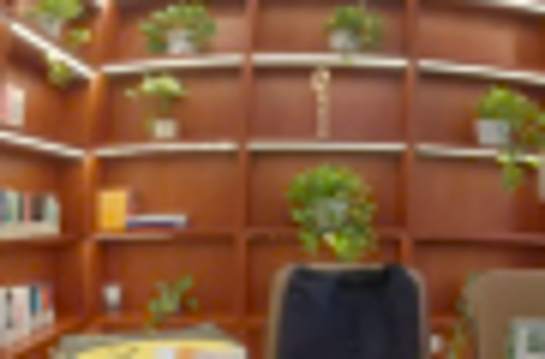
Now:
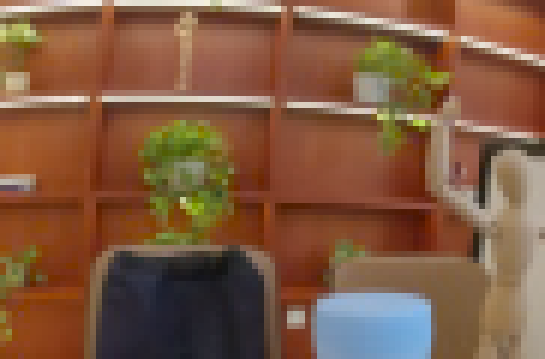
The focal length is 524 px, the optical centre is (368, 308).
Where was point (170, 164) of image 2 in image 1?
[316, 204]
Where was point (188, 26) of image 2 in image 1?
[323, 81]
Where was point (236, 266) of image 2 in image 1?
[396, 277]
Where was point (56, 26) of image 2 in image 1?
[199, 81]
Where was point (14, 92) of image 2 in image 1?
[164, 138]
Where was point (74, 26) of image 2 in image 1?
[216, 81]
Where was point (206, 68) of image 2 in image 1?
[342, 118]
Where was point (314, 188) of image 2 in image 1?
[445, 225]
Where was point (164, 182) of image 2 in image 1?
[312, 219]
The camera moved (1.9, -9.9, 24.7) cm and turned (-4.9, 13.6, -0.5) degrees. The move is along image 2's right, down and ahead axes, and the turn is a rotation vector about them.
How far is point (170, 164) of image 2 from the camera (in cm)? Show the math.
Match in image 1: (316, 204)
Lens distortion: too large to triangulate
Depth by eye ≈ 198.3 cm
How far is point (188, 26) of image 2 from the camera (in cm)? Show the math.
Match in image 1: (323, 81)
Lens distortion: too large to triangulate
Depth by eye ≈ 194.2 cm
